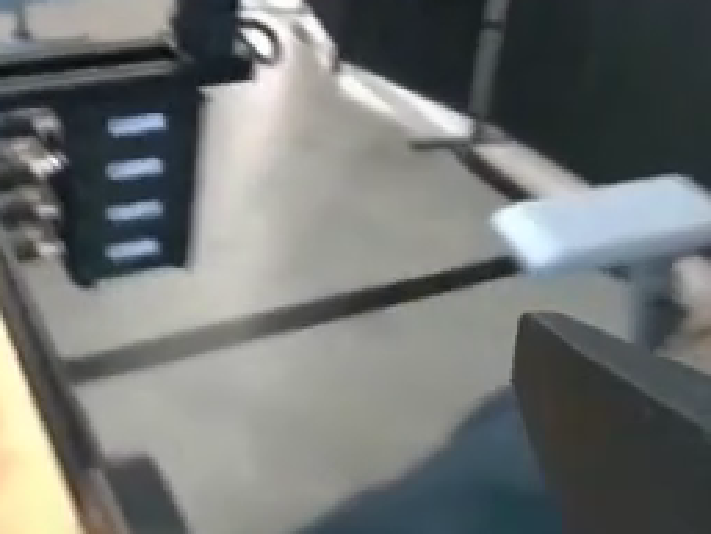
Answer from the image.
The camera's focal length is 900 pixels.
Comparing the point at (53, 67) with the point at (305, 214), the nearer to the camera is the point at (53, 67).
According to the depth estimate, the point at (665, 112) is 2.13 meters from the camera.
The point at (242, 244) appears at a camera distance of 2.02 meters.
